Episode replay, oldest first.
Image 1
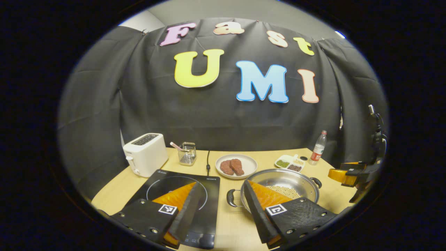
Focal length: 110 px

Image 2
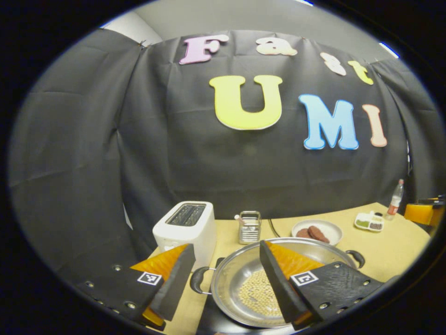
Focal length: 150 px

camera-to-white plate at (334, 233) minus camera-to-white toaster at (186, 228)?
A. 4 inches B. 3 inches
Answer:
A
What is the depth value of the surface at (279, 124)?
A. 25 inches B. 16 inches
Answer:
A
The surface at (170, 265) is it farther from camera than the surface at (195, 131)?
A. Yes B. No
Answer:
B
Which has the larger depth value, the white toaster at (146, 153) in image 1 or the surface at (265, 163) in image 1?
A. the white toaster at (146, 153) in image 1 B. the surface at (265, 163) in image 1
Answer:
B
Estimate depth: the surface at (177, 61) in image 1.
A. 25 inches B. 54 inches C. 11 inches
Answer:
A
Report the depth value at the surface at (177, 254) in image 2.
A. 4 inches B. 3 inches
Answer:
A
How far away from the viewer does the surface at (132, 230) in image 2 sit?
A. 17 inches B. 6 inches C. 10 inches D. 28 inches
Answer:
D
